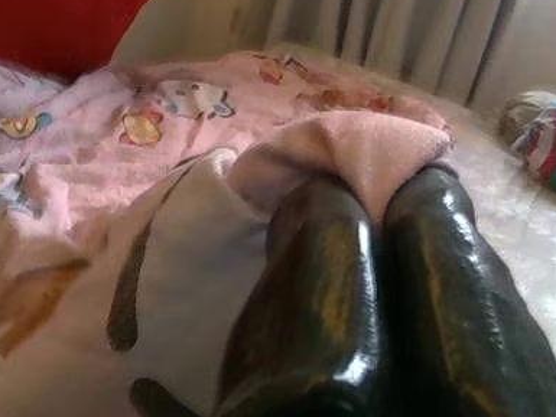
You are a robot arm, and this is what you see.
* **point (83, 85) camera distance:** 38.4 inches.
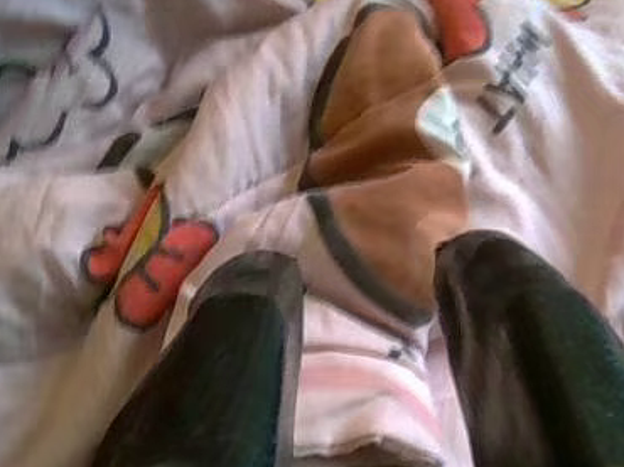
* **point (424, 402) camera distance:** 10.8 inches.
